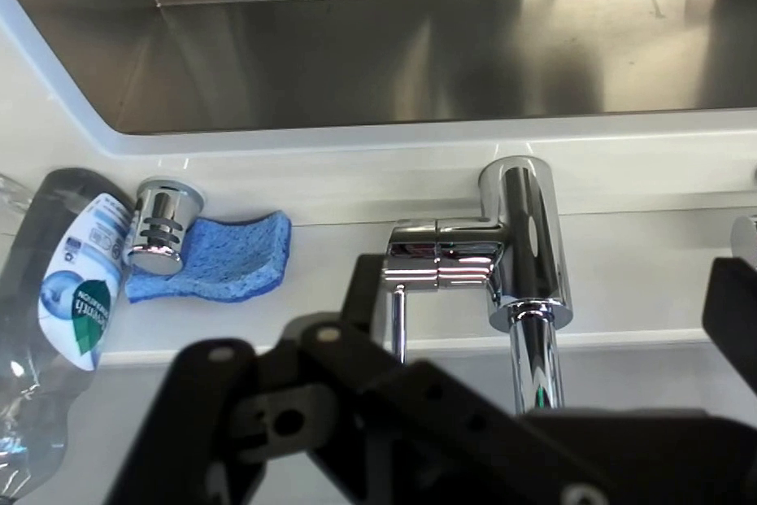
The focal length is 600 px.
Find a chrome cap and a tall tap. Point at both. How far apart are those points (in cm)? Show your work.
Chrome cap: pixel (166, 224), depth: about 40.2 cm
Tall tap: pixel (528, 245), depth: about 37.6 cm
Difference in the image plane: about 24.0 cm
Depth difference = 40.2 - 37.6 = 2.6 cm
Total distance = sqrt(difference in the image plane^2 + depth difference^2) = sqrt(24.0^2 + 2.6^2) = 24.1 cm
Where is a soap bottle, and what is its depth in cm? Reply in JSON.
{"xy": [74, 278], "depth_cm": 36.9}
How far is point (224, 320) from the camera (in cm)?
43.0
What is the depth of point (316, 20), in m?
0.476
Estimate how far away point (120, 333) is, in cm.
42.4
